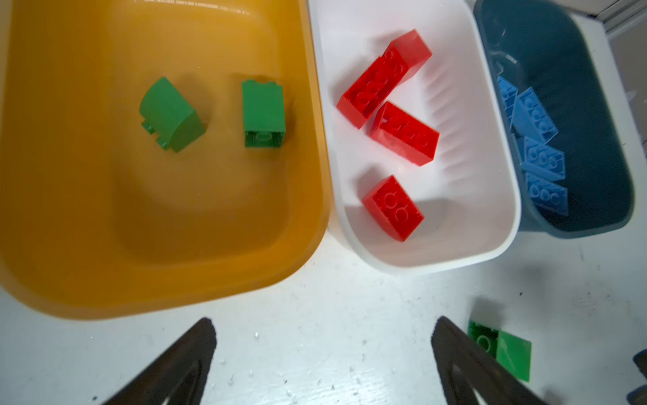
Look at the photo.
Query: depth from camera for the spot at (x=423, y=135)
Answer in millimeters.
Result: approx. 225 millimeters
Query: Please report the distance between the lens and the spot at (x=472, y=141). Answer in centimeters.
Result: approx. 22.0 centimeters
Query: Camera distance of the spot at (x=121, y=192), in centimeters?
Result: approx. 16.8 centimeters
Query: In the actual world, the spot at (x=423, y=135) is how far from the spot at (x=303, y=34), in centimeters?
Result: approx. 14.0 centimeters
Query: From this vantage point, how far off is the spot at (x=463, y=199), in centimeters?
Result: approx. 23.0 centimeters
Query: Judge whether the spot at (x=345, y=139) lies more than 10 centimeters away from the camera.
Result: yep
